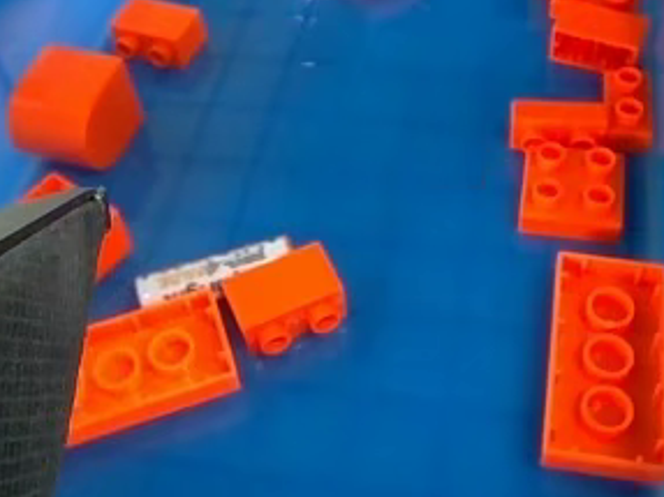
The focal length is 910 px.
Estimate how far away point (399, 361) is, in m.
0.243
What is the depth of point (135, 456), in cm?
23.1
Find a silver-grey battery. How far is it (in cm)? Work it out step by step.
Pixel: (211, 271)
Edges: (138, 292), (289, 248)
Apparent size = √((289 − 138)² + (292 − 248)²) = 157 px
Real size ≈ 4.4 cm
Distance from the camera = focal length × real size / apparent size = 910 × 4.4 / 157 = 25.5 cm
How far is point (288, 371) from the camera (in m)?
0.244
